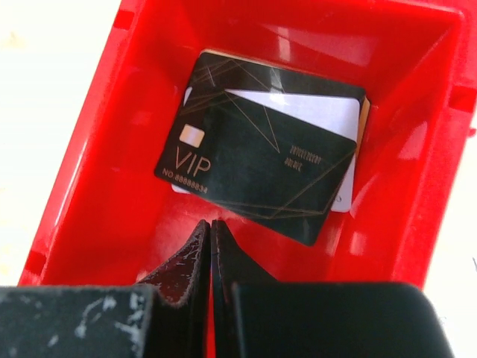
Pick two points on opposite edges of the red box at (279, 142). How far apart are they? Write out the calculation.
Actual span ≈ 12.6 cm
Endpoints: (70, 141), (464, 143)
Apparent span = sqrt((464 - 70)^2 + (143 - 141)^2) = 394 px
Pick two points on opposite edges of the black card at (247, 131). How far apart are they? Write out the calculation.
Actual span ≈ 8.5 cm
Endpoints: (184, 103), (344, 174)
Apparent span = sqrt((344 - 184)^2 + (174 - 103)^2) = 175 px
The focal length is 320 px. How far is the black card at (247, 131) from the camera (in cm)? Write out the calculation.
Distance = focal length * actual span / apparent span = 320 * 8.5 / 175 = 15.5 cm
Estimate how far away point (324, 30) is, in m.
0.129
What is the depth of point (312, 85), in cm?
15.5
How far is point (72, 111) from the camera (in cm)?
20.0
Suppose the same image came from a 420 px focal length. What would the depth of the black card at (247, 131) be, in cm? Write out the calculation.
Distance = focal length * actual span / apparent span = 420 * 8.5 / 175 = 20.4 cm
